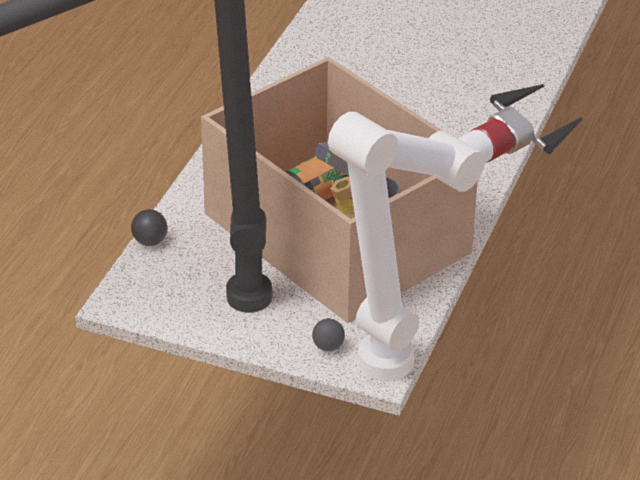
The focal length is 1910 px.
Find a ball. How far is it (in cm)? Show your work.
Position in the image: (328, 334)
Opposite edges: (328, 318), (328, 351)
Apparent size = 351 − 318 = 33 px
Physical size ≈ 5.5 cm
Depth = focal length × physical size ÷ apparent size = 1910 × 5.5 ÷ 33 = 318.3 cm
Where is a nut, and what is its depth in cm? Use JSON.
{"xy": [342, 189], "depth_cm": 331.4}
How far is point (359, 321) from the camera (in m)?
3.166
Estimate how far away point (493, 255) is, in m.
4.436
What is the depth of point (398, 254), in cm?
330.6
